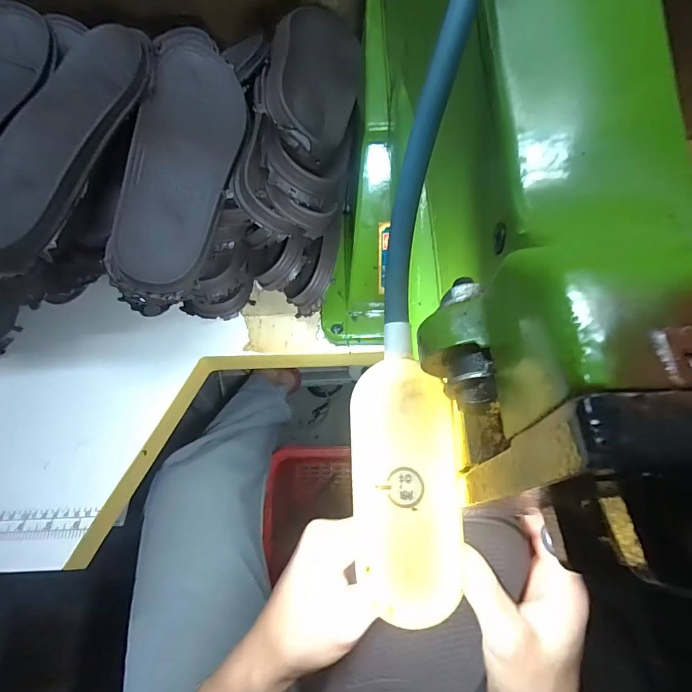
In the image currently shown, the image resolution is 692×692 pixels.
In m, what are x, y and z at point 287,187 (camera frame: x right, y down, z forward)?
(-0.052, -0.143, 0.360)

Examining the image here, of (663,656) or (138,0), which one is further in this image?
(663,656)

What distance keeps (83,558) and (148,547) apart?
112 millimetres

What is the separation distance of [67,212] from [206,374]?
20.6 centimetres

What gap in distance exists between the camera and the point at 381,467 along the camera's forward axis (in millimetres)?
127

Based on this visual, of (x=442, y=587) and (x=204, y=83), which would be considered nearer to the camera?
(x=442, y=587)

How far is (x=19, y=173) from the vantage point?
338 millimetres

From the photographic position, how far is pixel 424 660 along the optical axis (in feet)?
0.849

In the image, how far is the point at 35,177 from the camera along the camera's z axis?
34.0 centimetres

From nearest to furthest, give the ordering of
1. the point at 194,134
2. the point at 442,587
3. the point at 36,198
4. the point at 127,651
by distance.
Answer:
the point at 442,587
the point at 36,198
the point at 194,134
the point at 127,651

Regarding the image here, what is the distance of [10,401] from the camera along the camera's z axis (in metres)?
0.440

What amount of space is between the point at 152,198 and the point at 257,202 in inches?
3.59

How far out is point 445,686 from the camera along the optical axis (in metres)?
0.255

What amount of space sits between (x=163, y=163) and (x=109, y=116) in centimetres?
6.3

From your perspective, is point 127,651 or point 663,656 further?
point 663,656

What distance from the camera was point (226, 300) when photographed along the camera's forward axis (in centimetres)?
45.2

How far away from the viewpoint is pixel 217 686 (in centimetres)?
25.0

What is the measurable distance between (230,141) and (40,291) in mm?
277

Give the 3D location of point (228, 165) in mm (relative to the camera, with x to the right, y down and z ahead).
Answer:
(-113, -173, 384)

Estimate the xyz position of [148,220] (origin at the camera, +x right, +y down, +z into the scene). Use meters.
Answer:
(-0.172, -0.109, 0.348)

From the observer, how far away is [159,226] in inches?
13.78

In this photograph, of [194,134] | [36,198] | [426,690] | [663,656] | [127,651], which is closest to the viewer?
[426,690]

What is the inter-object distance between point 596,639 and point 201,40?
1359 mm
